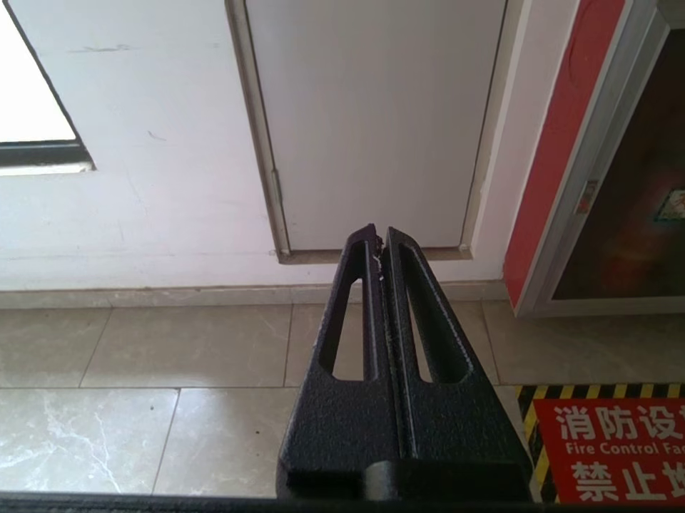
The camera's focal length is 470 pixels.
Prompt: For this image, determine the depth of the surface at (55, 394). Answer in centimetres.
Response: 130.6 cm.

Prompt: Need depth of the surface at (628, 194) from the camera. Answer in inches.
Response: It's about 37.1 in away.

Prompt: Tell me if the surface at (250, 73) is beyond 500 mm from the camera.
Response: yes

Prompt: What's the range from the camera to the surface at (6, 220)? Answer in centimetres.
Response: Estimated at 125.5 cm.

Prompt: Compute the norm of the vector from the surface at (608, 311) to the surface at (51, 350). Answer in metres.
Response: 1.612 m

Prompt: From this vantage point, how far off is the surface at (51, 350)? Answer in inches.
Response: 55.2 in, roughly.

